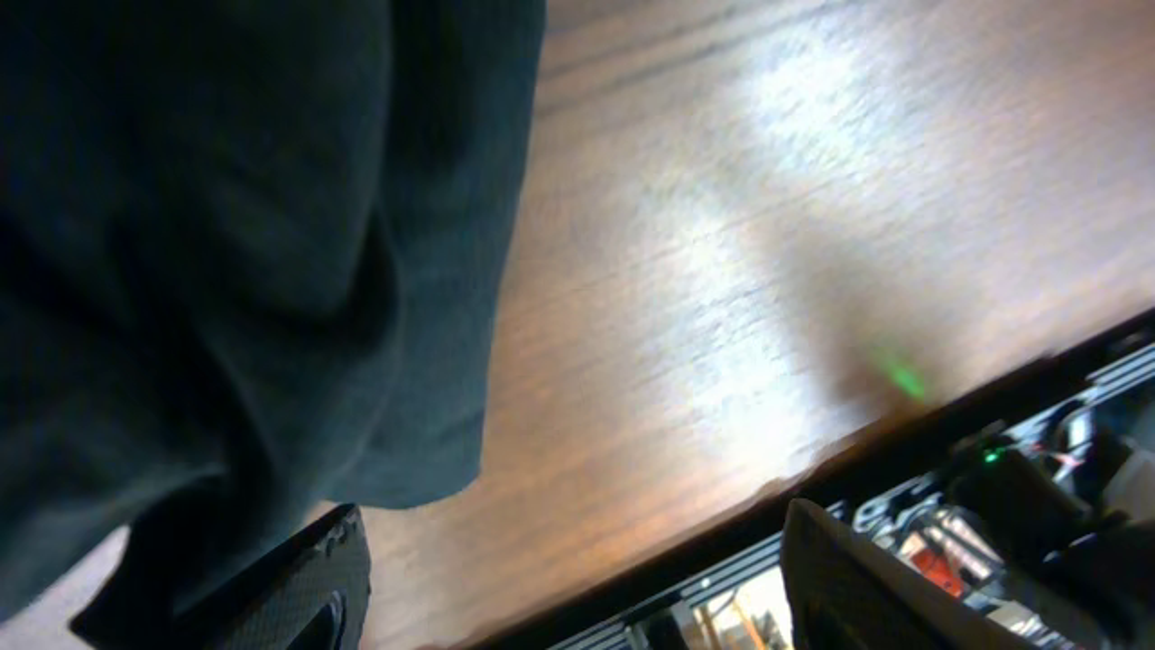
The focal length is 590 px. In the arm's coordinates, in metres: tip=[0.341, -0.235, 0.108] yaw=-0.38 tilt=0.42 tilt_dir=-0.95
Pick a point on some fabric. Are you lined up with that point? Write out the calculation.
Fabric: at (262, 147)
Going straight down, the gripper lands at: (462, 251)
Offset right in the image ~ -0.040 m
Offset up in the image ~ 0.037 m
Image right, in the arm's axes = (cos(yaw), sin(yaw)) = (cos(-0.38), sin(-0.38)) = (0.929, -0.371)
Image up, in the arm's axes = (-sin(yaw), cos(yaw)) = (0.371, 0.929)
Move = offset right * image right + offset up * image up = -0.040 * (0.929, -0.371) + 0.037 * (0.371, 0.929) = (-0.023, 0.049) m
New position = tip + move = (0.341, -0.235) + (-0.023, 0.049) = (0.318, -0.186) m
Distance to move = sqrt((-0.023)**2 + 0.049**2) = 0.054 m
Lined up (within 0.02 m)? 0.054 >= 0.02, so no
